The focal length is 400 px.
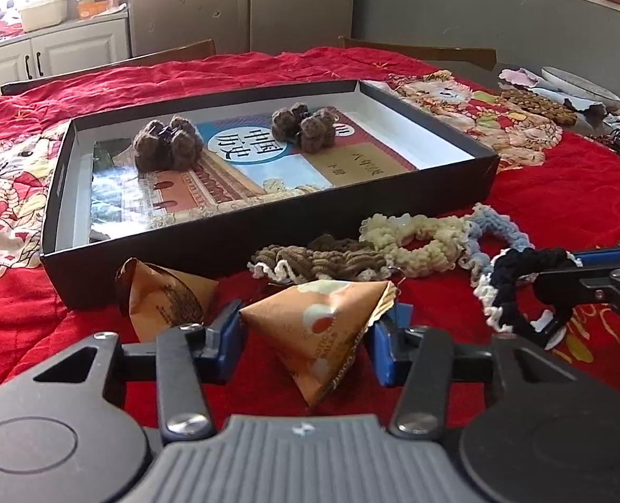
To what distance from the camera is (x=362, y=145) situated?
35.7 centimetres

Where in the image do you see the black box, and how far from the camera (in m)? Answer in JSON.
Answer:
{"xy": [255, 227], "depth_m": 0.213}

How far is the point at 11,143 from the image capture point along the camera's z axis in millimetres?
354

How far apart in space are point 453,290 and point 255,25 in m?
1.455

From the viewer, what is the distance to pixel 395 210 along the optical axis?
25.7 centimetres

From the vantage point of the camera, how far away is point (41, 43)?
1.245m

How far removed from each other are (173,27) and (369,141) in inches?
48.47

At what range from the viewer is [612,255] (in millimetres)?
164

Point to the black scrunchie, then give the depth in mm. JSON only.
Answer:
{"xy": [515, 270], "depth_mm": 181}

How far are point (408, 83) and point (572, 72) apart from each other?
639mm

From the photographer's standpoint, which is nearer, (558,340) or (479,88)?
(558,340)

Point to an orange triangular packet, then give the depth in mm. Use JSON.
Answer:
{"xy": [325, 318], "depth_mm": 135}

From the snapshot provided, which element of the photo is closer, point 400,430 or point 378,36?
point 400,430

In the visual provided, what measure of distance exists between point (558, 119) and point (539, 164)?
0.879 feet

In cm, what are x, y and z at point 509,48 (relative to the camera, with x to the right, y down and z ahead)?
(60.4, -59.3, 95.6)

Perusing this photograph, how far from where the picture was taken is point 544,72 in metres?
0.724

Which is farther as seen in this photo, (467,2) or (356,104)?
(467,2)

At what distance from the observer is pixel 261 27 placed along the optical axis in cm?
134.4

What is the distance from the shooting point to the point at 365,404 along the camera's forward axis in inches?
6.37

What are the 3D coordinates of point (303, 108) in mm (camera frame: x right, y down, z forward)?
(-6, -133, 349)
